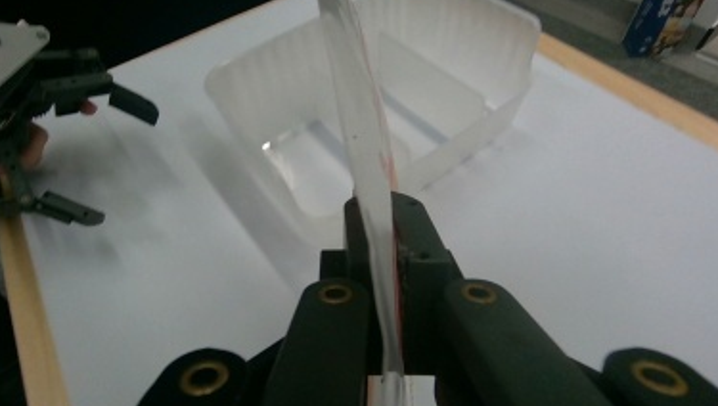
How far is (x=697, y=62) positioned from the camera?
1444mm

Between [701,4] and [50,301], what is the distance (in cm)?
183.6

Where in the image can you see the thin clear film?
(370, 165)

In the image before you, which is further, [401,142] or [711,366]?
[401,142]

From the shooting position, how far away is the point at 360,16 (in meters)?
0.360

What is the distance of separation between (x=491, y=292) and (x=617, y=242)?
0.958 ft

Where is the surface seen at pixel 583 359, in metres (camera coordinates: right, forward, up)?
(0.140, 0.264, -0.098)

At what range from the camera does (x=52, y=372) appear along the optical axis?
28.0 cm

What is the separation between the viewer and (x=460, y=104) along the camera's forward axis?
345mm

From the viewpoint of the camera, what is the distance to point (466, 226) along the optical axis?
1.063 feet

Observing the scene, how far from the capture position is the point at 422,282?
77 millimetres

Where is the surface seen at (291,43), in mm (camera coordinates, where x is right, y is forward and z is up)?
(-54, 331, 128)

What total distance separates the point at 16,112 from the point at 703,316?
48.4cm

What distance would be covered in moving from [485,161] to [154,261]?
282 millimetres

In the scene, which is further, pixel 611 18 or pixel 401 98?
pixel 611 18

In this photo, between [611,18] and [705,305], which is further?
[611,18]

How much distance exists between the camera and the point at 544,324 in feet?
0.912

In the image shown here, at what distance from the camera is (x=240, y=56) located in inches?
12.23
